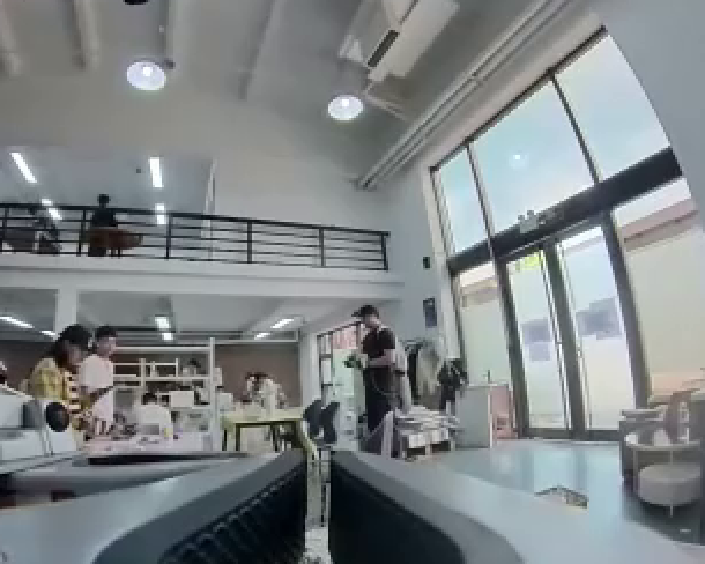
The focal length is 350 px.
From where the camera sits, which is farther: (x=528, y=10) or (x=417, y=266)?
(x=417, y=266)

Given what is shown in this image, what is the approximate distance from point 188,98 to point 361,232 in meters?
3.90

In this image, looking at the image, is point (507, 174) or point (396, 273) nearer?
point (507, 174)

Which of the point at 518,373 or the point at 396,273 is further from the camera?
the point at 396,273

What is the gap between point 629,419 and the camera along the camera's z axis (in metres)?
2.20

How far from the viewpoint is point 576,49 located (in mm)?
3285

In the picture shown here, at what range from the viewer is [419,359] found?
15.935ft

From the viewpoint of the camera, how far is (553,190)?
3840mm

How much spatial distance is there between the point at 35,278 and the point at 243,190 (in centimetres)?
343.0

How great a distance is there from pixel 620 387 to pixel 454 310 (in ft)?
8.21

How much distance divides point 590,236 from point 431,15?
3165 millimetres

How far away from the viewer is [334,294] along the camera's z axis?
18.162 ft

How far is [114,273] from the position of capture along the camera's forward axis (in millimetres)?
4027

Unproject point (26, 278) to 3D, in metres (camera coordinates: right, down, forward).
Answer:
(-4.253, -0.050, 3.485)

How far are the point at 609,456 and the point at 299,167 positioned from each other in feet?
19.84

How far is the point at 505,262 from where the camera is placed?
4.50 metres

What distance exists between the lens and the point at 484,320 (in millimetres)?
4745

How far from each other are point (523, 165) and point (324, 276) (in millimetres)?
3297

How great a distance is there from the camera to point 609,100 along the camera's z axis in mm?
3090

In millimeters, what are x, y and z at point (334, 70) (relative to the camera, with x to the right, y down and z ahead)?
(-265, -3460, 5185)

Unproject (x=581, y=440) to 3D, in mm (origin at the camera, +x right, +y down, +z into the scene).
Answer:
(2567, 1747, 3341)
